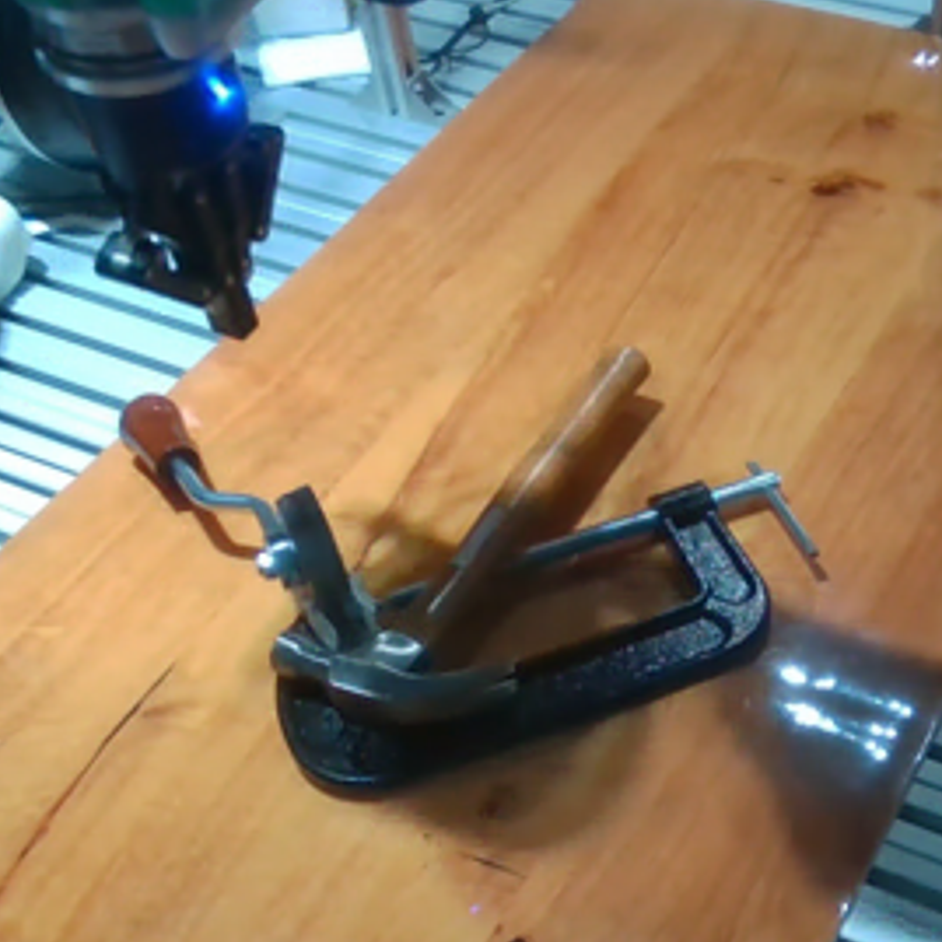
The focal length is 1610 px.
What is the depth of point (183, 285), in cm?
78.2
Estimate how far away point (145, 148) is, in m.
0.72
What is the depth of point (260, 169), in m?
0.82
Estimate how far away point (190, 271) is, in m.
0.81
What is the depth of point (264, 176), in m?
0.82
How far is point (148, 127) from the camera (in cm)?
71.1
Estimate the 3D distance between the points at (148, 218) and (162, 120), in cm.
5.4
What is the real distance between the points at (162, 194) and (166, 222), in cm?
1.4
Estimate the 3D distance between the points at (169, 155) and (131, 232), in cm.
4.8
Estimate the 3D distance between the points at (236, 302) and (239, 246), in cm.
3.0
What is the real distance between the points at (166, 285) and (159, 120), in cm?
8.7
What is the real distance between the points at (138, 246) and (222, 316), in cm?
8.1
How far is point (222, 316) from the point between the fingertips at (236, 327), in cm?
2.7
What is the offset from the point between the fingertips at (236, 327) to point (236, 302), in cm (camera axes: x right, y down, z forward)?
0.8, -0.8, -2.7
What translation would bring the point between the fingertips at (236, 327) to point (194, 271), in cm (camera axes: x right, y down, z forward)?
-0.7, -2.0, -4.9
